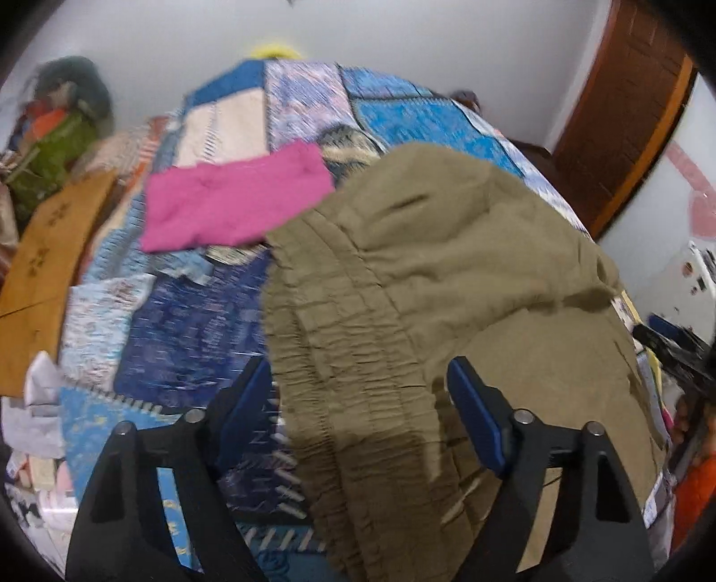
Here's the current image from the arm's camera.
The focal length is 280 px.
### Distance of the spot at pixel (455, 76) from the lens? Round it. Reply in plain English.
The camera is separated from the spot at pixel (455, 76) by 115 cm.

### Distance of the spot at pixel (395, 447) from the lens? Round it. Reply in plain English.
The camera is separated from the spot at pixel (395, 447) by 11 cm.

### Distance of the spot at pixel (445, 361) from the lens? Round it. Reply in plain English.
The camera is separated from the spot at pixel (445, 361) by 13 cm.

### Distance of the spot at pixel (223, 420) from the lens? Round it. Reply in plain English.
The camera is separated from the spot at pixel (223, 420) by 7 cm.

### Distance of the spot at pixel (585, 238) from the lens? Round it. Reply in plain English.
The camera is separated from the spot at pixel (585, 238) by 20 cm.

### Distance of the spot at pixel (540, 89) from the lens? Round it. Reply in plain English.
The camera is separated from the spot at pixel (540, 89) by 122 cm.

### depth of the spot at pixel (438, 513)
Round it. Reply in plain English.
Relative to the camera, the spot at pixel (438, 513) sits at a depth of 8 cm.

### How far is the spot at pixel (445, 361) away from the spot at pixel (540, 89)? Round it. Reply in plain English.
The segment joining the spot at pixel (445, 361) and the spot at pixel (540, 89) has a length of 218 cm.

